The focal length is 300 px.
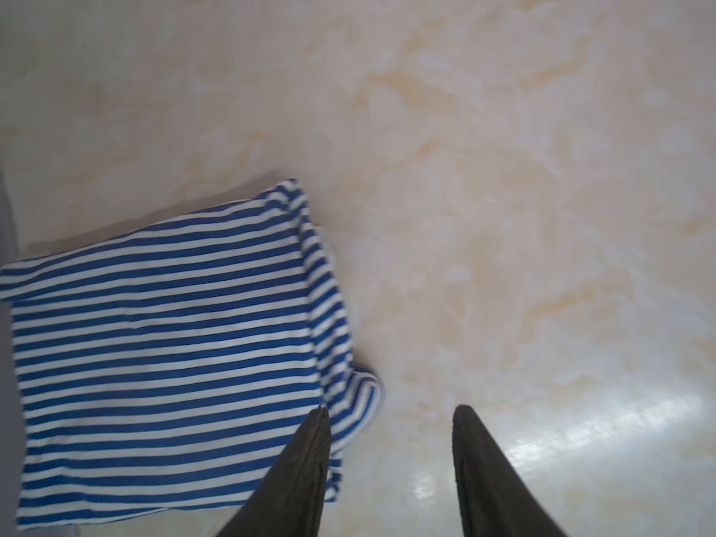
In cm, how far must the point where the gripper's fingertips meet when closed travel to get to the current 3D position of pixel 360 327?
11.5

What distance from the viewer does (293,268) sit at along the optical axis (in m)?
0.20

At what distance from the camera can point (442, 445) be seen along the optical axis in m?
0.20

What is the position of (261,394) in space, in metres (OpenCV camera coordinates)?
(-0.058, 0.072, 0.194)

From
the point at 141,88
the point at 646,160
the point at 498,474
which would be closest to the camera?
the point at 498,474

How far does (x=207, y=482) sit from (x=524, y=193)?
0.870 ft

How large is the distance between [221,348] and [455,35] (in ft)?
0.84

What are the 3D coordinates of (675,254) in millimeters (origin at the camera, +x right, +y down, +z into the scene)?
(209, -8, 177)

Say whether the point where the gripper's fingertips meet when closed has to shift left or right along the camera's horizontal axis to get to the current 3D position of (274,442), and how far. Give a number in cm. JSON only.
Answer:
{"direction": "left", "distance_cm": 5.8}

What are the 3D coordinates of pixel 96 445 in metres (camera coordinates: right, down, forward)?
(-0.161, 0.102, 0.207)

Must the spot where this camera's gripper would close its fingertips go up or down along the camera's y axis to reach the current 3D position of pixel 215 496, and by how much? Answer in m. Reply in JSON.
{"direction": "down", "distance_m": 0.081}

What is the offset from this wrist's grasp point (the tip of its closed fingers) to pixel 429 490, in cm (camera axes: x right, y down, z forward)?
(4.0, 8.9, 10.4)

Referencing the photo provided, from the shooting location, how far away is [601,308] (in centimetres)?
18.4

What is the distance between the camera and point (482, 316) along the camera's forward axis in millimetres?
196

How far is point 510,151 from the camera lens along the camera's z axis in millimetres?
196

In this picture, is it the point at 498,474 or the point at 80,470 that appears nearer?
the point at 498,474

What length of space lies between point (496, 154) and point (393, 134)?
0.239ft

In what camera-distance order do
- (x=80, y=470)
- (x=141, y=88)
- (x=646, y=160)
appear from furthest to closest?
(x=141, y=88) → (x=80, y=470) → (x=646, y=160)

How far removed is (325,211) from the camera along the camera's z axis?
0.706 feet

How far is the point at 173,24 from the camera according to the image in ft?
0.78

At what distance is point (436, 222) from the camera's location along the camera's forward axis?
20.3cm

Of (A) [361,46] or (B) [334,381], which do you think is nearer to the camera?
(B) [334,381]

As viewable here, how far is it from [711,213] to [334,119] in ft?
0.86

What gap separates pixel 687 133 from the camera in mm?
178

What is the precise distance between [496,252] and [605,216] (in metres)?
0.08

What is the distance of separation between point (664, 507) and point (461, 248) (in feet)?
0.65

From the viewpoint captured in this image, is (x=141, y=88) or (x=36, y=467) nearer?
(x=36, y=467)
